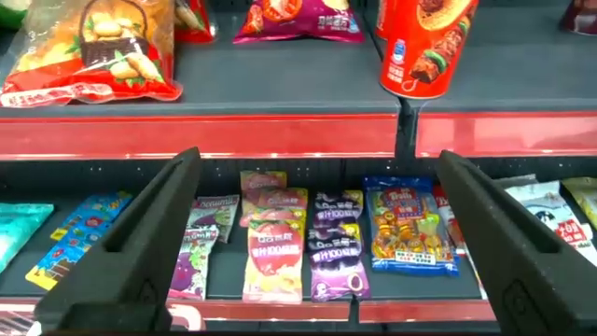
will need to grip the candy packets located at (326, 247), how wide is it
0.111 metres.

